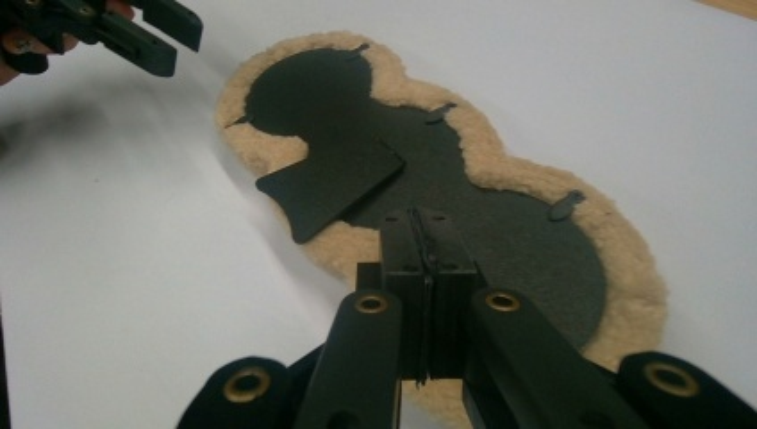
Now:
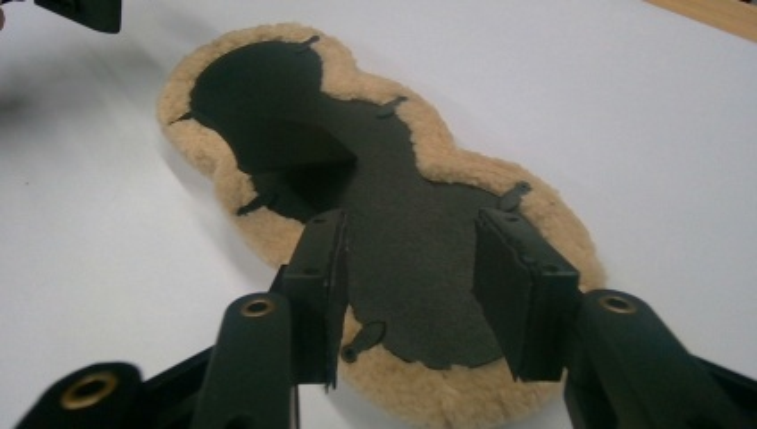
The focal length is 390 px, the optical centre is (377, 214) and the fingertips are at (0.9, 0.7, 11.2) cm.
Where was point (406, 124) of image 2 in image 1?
[455, 130]
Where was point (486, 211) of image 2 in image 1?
[537, 220]
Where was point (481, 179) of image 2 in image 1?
[531, 187]
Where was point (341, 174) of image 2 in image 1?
[391, 179]
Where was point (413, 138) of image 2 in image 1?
[462, 144]
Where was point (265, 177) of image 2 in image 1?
[316, 180]
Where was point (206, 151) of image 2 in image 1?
[259, 153]
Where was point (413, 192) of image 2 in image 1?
[462, 198]
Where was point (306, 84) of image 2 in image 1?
[356, 91]
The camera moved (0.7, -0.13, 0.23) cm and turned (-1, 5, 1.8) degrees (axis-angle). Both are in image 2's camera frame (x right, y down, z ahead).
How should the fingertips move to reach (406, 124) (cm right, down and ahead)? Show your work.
Match in image 1: (455, 130)
Lens distortion: small
With the camera's turn undone = (455, 130) rotated by (1, -5, -1.8) degrees = (418, 122)
Shift in x = 418 - 406 = 12 px
Pixels from centre = 418 - 377 = 41 px
Depth = (focal length · move right - pixels from centre · move ahead) / shift = (390 · 0.7 - 41 · 0.23) / 12 = (273 - 9.43) / 12 = 263.57 / 12 = 22.0 cm
Right of the camera = (x - centre x) · depth / focal length = (406 - 377) · 22.0 / 390 = 1.6 cm
Down from the camera = (y - centre y) · depth / focal length = (124 - 214) · 22.0 / 390 = -5.1 cm
Offset = (right, down, depth) - fingertips = (1.6, -5.1, 22.0) - (0.9, 0.7, 11.2) = (0.7, -5.8, 10.8) cm
Would closing now pinch that exact spot? no
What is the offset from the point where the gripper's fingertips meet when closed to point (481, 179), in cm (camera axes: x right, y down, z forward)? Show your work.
Match in image 1: (531, 187)
Lens distortion: small, but the parallax is too slight for a reliable depth
Depth ≈ 18.9 cm
Right of the camera = (x - centre x) · depth / focal length = (481 - 377) · 18.9 / 390 = 5.0 cm
Down from the camera = (y - centre y) · depth / focal length = (179 - 214) · 18.9 / 390 = -1.7 cm
Offset = (right, down, depth) - fingertips = (5.0, -1.7, 18.9) - (0.9, 0.7, 11.2) = (4.1, -2.4, 7.7) cm
Would closing now pinch that exact spot? no
